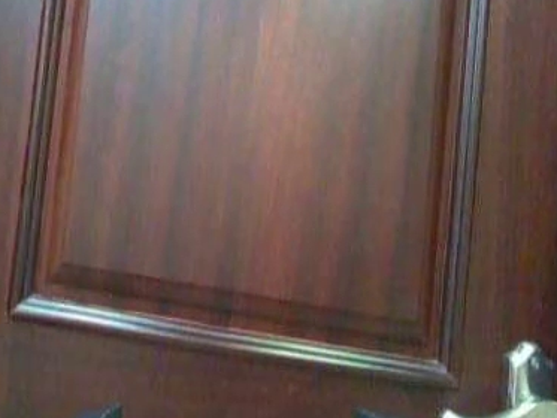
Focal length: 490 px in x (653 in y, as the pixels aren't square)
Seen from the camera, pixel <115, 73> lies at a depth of 461 mm.
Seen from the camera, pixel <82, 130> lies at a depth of 451 mm.
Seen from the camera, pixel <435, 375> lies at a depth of 472 mm.
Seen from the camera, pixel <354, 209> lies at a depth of 481 mm.
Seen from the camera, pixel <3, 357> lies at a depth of 417 mm.
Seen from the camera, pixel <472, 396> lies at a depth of 476 mm.
